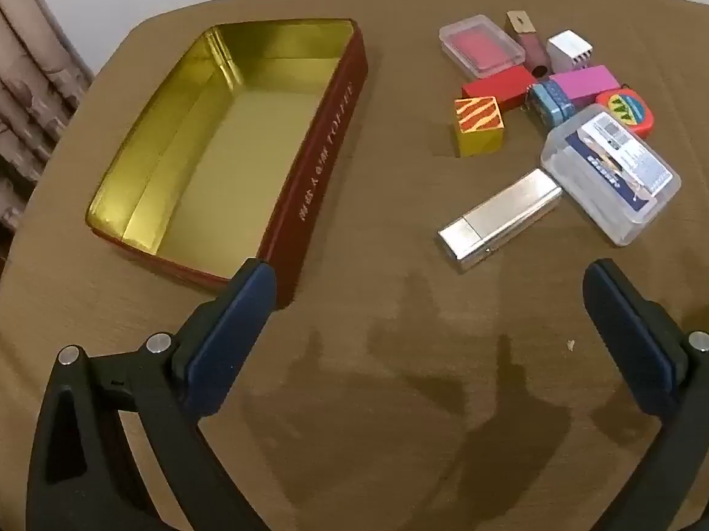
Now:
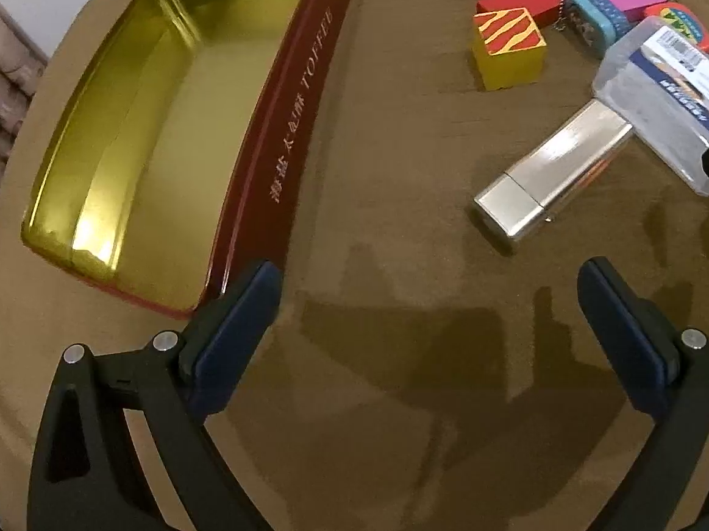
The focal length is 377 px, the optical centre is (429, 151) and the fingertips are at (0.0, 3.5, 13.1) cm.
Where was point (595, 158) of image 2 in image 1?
[530, 210]
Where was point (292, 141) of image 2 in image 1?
[317, 180]
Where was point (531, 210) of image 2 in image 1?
[475, 243]
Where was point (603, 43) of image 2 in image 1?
[552, 125]
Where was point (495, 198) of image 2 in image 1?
[452, 233]
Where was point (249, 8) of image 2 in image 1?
[284, 67]
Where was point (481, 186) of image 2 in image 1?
[445, 224]
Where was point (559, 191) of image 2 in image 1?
[498, 231]
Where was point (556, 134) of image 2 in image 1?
[504, 191]
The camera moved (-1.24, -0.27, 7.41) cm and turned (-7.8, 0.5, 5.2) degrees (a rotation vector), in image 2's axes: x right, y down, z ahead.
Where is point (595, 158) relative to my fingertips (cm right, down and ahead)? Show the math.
In image 1: (530, 210)
Lens distortion: too large to triangulate
Depth by eye: about 16.3 cm
Right of the camera: about 7.7 cm
Down from the camera: about 0.3 cm
From the fingertips = (right, down, depth) - fingertips = (7.7, 0.3, 16.3) - (0.0, 3.5, 13.1) = (7.7, -3.2, 3.2) cm
Between the fingers? no
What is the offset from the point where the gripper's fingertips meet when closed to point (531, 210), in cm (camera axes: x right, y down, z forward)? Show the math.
In image 1: (475, 243)
Lens distortion: small
With the camera's turn undone = (475, 243) rotated by (7.8, -0.5, -5.2) degrees = (476, 186)
Disparity in x = 476 - 531 = -55 px
Pixels from centre = 476 - 429 = 47 px
Depth = (focal length * move right - pixels from centre * move ahead) / disparity = (377 * (-1.24) - 47 * 7.41) / (-55) = (-467.48 - 348.27) / (-55) = -815.75 / (-55) = 14.8 cm
Right of the camera: about 4.2 cm
Down from the camera: about 2.4 cm
From the fingertips = (right, down, depth) - fingertips = (4.2, 2.4, 14.8) - (0.0, 3.5, 13.1) = (4.2, -1.1, 1.7) cm
Between the fingers? no
